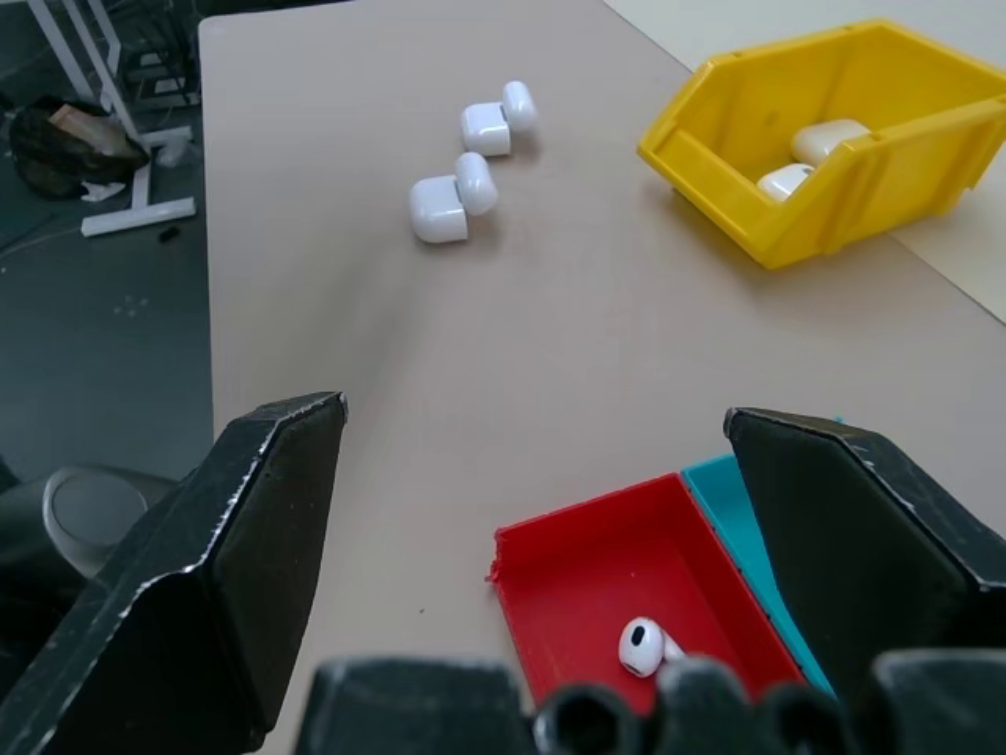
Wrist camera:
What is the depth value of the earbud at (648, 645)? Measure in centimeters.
20.1 cm

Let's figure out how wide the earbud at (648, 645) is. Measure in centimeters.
1.7 cm

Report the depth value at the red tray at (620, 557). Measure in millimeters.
230 mm

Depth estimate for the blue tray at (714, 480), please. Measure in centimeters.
23.1 cm

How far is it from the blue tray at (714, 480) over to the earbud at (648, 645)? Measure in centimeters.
6.5 cm

